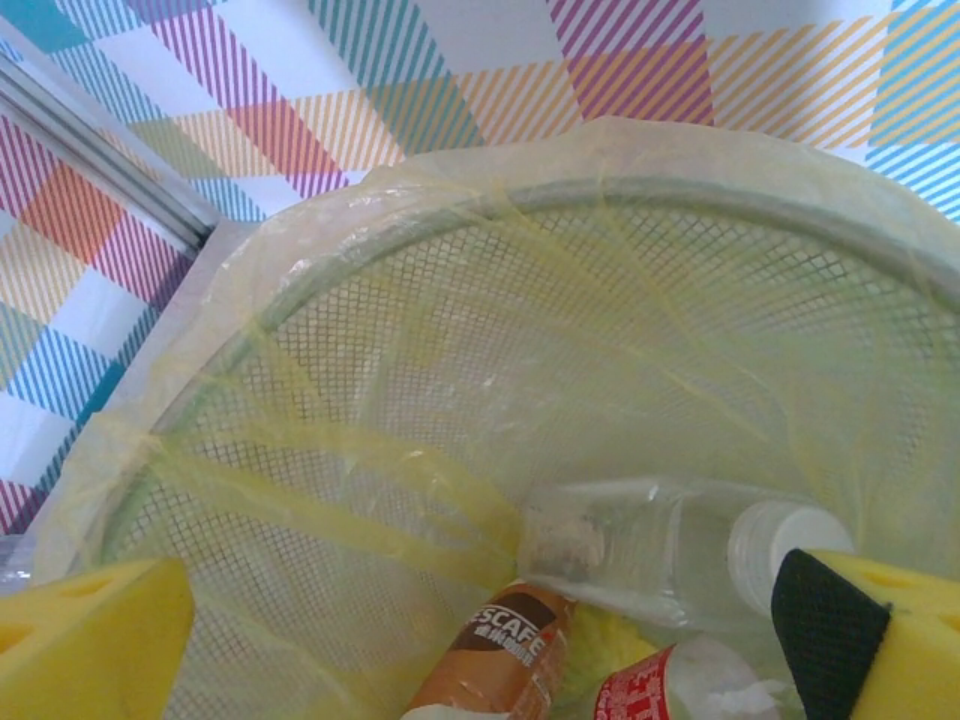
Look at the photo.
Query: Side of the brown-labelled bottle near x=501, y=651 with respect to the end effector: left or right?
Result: right
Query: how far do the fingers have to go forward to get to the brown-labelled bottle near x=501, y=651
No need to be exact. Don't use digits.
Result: thirteen centimetres
